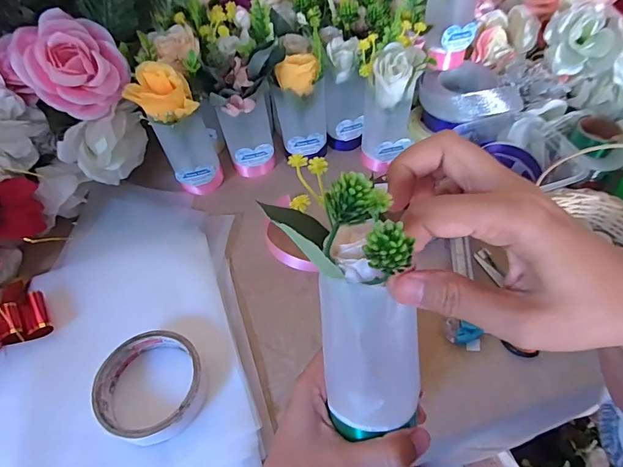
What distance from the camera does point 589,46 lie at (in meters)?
0.445

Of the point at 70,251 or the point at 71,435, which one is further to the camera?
the point at 70,251

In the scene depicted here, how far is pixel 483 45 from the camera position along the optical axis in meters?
0.503

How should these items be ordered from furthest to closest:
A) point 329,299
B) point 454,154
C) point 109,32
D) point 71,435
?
point 109,32 > point 71,435 > point 329,299 > point 454,154

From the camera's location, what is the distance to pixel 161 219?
0.475 metres

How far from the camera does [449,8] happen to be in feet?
1.455

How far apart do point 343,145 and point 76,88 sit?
0.988ft

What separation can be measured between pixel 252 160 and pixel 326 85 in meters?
0.122

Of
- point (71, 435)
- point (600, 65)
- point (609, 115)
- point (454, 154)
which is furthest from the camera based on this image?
point (609, 115)

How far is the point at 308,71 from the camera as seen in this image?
1.404 feet

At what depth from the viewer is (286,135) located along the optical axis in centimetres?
50.4

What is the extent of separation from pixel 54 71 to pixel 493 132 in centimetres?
48.3

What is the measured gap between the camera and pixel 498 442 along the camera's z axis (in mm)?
381

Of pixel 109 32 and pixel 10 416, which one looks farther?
pixel 109 32

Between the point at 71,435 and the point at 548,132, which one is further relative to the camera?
the point at 548,132

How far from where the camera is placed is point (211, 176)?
480 millimetres

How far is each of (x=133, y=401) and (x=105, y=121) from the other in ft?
0.900

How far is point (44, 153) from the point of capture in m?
0.450

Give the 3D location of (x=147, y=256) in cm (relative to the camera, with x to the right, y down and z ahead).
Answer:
(-17.7, 2.5, 44.1)

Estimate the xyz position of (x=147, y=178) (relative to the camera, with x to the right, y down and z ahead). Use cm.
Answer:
(-20.0, -6.7, 49.5)

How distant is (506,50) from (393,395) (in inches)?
18.36

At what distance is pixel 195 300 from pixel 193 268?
4.0 cm

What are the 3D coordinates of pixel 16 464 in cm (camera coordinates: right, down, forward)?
(-23.0, 18.0, 31.7)
